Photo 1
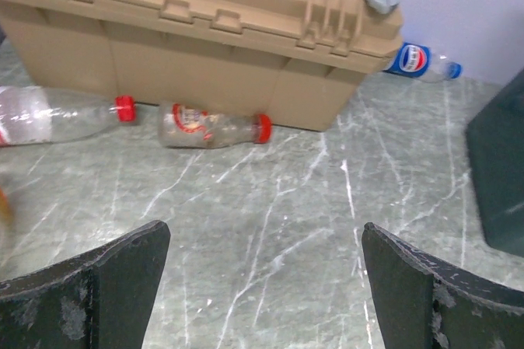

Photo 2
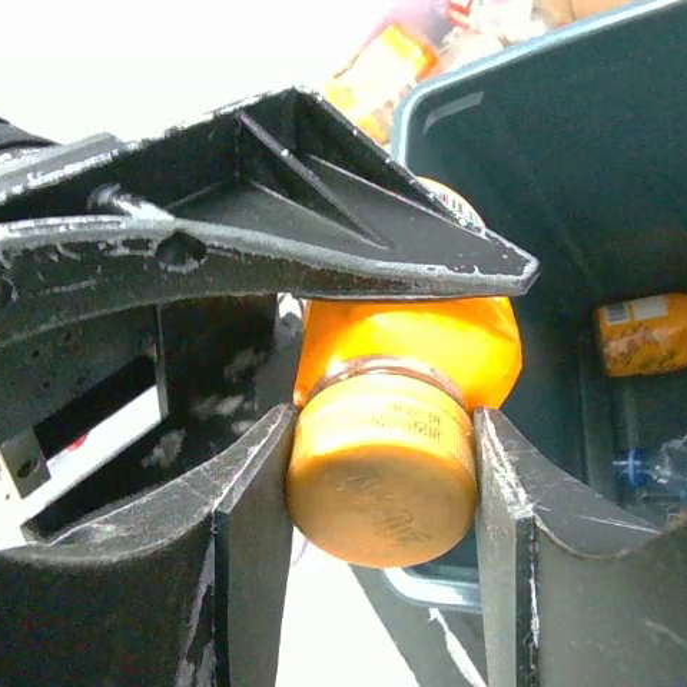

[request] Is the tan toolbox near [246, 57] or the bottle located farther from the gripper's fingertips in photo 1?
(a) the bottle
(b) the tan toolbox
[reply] a
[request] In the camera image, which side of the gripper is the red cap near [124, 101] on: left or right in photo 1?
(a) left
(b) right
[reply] a
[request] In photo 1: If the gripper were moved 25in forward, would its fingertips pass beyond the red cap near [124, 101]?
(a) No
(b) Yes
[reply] b
